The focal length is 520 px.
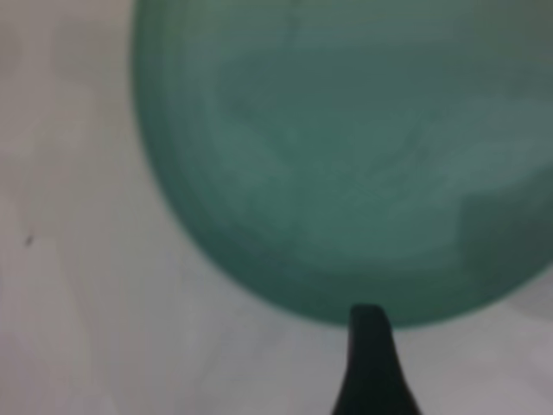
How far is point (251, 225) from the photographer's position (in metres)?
0.254

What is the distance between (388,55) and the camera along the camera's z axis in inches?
8.25

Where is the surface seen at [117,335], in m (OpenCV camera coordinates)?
(-0.094, 0.075, 0.320)

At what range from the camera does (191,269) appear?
282mm

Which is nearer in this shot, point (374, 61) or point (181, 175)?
point (374, 61)

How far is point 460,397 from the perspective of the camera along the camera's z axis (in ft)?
0.735

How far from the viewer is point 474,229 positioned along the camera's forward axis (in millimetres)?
205

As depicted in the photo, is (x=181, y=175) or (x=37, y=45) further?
(x=37, y=45)

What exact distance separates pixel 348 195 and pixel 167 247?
0.367 feet

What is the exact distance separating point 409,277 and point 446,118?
2.62 inches

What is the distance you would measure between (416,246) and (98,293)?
0.646ft

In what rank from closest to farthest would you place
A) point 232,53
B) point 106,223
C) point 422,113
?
point 422,113
point 232,53
point 106,223

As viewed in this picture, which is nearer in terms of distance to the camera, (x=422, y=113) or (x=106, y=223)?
(x=422, y=113)

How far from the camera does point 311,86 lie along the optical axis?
0.227 meters

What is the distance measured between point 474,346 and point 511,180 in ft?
0.230

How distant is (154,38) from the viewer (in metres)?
0.255

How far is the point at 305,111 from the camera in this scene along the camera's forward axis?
0.231 metres

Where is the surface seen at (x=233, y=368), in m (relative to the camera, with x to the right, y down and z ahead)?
(-0.020, 0.084, 0.281)

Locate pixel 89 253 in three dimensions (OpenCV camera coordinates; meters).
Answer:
(-0.110, 0.025, 0.318)

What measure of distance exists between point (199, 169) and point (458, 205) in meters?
0.123

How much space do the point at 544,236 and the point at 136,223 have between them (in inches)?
7.98

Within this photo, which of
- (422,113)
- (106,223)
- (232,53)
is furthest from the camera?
(106,223)

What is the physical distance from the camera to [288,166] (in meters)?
0.239
